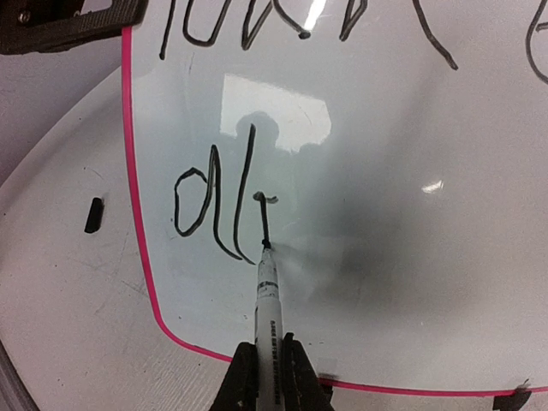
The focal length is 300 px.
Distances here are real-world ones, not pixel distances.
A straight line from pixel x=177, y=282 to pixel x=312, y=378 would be 11 centimetres long.
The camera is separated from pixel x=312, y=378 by 7 centimetres.
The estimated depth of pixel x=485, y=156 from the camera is 9 centimetres.
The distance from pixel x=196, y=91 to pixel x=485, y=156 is 12 centimetres.
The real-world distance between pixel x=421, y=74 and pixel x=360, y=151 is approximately 4 centimetres.
